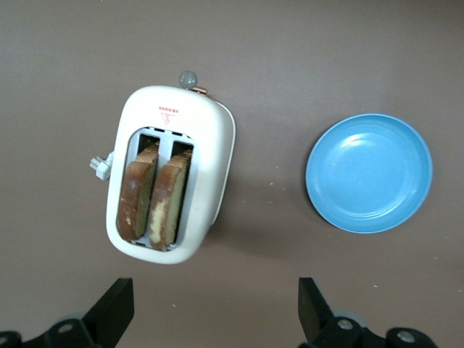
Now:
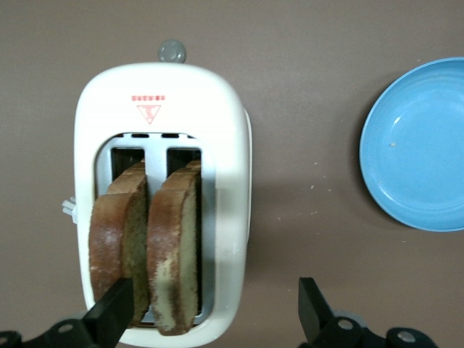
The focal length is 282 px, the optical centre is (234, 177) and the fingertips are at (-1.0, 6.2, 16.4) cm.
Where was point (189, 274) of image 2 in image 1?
[173, 217]
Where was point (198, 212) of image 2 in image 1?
[185, 182]
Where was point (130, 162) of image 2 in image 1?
[148, 143]
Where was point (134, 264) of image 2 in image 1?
[142, 204]
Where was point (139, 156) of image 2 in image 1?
[154, 140]
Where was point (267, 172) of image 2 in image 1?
[242, 167]
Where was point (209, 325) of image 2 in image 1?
[178, 251]
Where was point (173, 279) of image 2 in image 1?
[164, 213]
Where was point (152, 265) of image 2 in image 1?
[154, 203]
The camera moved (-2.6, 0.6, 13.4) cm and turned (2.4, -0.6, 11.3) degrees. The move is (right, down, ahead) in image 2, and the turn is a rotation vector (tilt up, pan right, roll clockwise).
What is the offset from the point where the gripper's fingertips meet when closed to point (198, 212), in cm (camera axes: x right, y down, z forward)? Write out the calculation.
Same point in image 1: (185, 182)
Lens distortion: small
Without the rotation = (185, 182) rotated by (-2.4, 0.6, -11.3) degrees = (191, 203)
Parallax in y = 203 - 212 = -9 px, too small to triangulate
Depth ≈ 21.0 cm
Right of the camera = (x - centre x) × depth / focal length = (198 - 234) × 21.0 / 282 = -2.7 cm
Down from the camera = (y - centre y) × depth / focal length = (212 - 177) × 21.0 / 282 = 2.6 cm
From the fingertips = (right, down, depth) - fingertips = (-2.7, 2.6, 21.0) - (-1.0, 6.2, 16.4) = (-1.7, -3.6, 4.6) cm
Between the fingers? no
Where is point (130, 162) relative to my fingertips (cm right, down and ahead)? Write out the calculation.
Same point in image 1: (148, 143)
Lens distortion: small
Without the rotation = (148, 143) rotated by (-2.4, 0.6, -11.3) degrees = (148, 172)
Parallax in x = 148 - 130 = 18 px
Pixels from centre = 148 - 234 = -86 px
Depth = (focal length × move right - pixels from centre × move ahead) / parallax = (282 × (-2.6) - (-86) × 13.4) / 18 = (-733.2 - (-1152.4)) / 18 = 419.2 / 18 = 23.3 cm
Right of the camera = (x - centre x) × depth / focal length = (130 - 234) × 23.3 / 282 = -8.6 cm
Down from the camera = (y - centre y) × depth / focal length = (162 - 177) × 23.3 / 282 = -1.2 cm
From the fingertips = (right, down, depth) - fingertips = (-8.6, -1.2, 23.3) - (-1.0, 6.2, 16.4) = (-7.6, -7.4, 6.9) cm
Between the fingers? no
